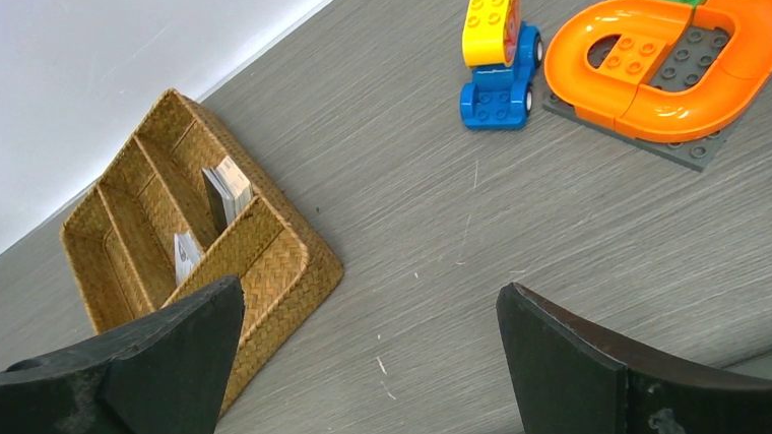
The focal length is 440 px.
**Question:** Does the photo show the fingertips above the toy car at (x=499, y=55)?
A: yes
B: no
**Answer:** B

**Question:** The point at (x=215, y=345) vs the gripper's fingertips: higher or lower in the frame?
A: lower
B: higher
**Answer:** A

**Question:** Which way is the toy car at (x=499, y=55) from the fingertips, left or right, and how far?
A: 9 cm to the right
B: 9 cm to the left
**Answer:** A

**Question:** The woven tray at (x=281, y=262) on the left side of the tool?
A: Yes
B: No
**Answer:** A

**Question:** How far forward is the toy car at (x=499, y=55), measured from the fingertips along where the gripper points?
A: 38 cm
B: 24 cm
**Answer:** B

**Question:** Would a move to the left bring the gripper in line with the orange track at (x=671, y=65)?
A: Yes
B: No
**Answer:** B

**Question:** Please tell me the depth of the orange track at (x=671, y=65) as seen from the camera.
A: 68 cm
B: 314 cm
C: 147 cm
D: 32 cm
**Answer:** D

